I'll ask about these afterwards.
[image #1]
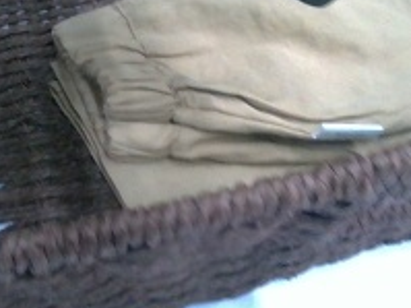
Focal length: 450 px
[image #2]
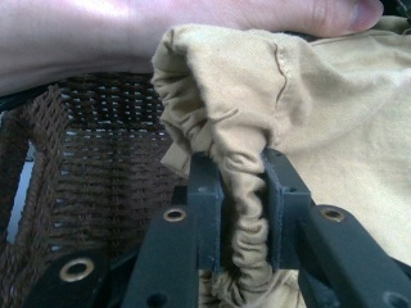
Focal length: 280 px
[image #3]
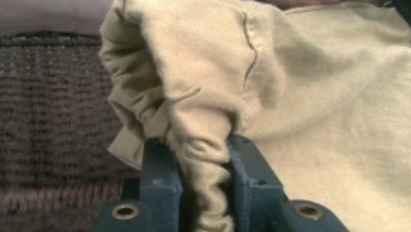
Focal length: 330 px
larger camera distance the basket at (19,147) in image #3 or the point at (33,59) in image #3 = point at (33,59) in image #3
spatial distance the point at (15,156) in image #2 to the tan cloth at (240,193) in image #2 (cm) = 17.3
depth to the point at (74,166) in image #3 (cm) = 27.9
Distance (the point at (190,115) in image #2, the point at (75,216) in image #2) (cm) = 22.3
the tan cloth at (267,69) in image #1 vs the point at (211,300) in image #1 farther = tan cloth at (267,69) in image #1
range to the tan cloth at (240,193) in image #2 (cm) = 7.9
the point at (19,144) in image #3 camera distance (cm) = 27.8
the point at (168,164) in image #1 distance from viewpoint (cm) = 22.4
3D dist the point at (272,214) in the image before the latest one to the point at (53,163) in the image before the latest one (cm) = 24.6
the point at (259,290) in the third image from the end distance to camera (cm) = 21.0
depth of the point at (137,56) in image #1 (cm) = 23.6
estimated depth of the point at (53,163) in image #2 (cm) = 26.2
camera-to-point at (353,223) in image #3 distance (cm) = 12.7
